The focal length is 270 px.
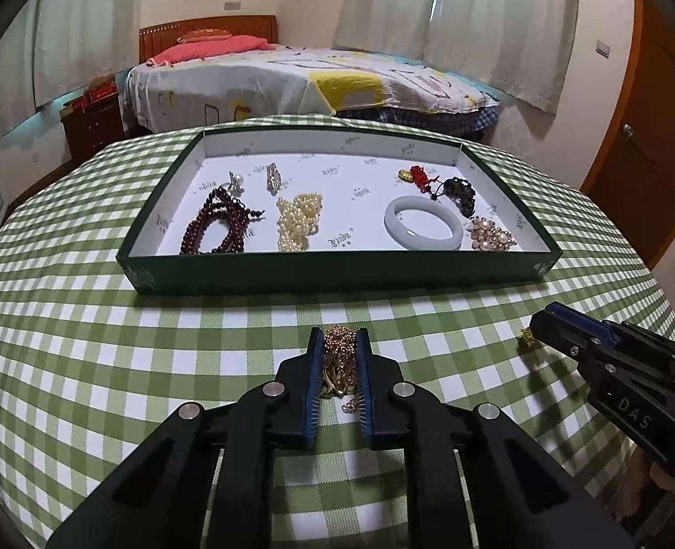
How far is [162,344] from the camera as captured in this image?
0.131 metres

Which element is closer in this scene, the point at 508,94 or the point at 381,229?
the point at 381,229

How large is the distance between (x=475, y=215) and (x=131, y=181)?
390 millimetres

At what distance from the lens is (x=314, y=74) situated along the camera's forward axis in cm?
43.2

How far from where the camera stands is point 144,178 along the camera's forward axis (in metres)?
0.248

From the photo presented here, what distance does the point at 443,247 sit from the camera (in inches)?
7.92

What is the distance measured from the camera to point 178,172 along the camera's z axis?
0.686ft

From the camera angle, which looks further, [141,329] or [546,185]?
[546,185]

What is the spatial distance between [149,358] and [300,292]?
102mm

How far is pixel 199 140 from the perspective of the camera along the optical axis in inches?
9.93

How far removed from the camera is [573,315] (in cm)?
12.3

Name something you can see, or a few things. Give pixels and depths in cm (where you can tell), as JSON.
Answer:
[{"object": "wooden door", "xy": [652, 138]}, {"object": "dark nightstand", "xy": [95, 124]}, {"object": "dark red bead string", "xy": [215, 227]}, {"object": "bed", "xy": [318, 84], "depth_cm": 42.9}, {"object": "gold chain necklace", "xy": [338, 361]}, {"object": "gold pearl brooch", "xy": [491, 238], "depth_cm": 21.1}]

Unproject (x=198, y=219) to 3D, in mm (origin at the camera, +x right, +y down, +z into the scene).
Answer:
(-106, -42, 188)

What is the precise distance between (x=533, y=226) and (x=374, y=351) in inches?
7.80

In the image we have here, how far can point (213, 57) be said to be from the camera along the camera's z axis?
1.239 metres

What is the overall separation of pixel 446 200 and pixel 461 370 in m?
0.186

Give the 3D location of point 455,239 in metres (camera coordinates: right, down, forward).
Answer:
(0.096, -0.029, 0.209)

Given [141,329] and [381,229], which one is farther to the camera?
[381,229]
